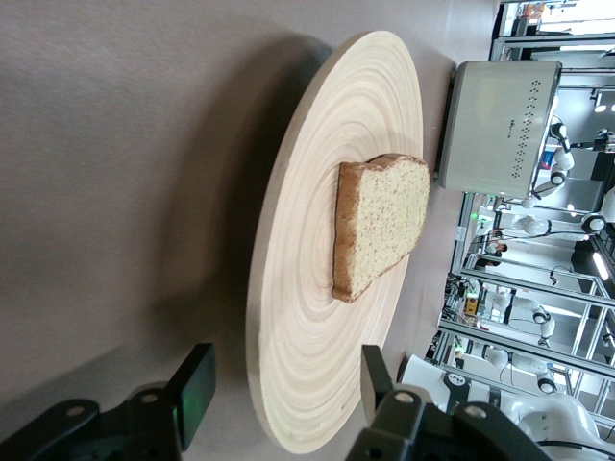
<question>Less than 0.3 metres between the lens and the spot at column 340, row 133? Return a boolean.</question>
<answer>True</answer>
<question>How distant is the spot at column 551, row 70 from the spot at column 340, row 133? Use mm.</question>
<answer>Approximately 575 millimetres</answer>
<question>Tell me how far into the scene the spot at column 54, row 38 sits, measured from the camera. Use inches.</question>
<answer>Approximately 4.4 inches</answer>
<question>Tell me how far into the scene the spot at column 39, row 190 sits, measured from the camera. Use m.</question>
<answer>Approximately 0.115 metres</answer>
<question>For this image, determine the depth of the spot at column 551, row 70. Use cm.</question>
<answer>Approximately 62.7 centimetres</answer>
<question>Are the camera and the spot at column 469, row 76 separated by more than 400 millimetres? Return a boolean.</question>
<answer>True</answer>
